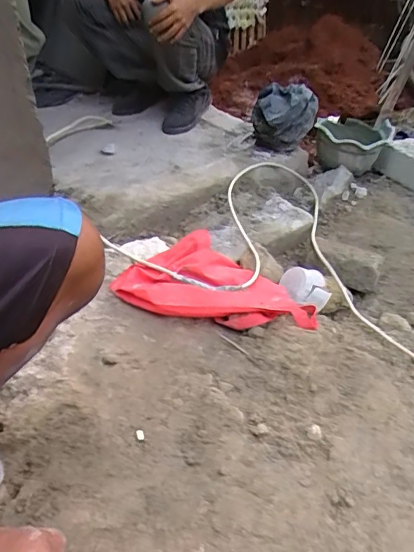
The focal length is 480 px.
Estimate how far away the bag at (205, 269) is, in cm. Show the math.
Edge pixels: (111, 282), (317, 323)
True size ~ 45.3 cm
Apparent size = sqrt((317 - 111)**2 + (323 - 282)**2) = 210 px
Distance from the camera = focal length * true size / apparent size = 480 * 45.3 / 210 = 103.5 cm
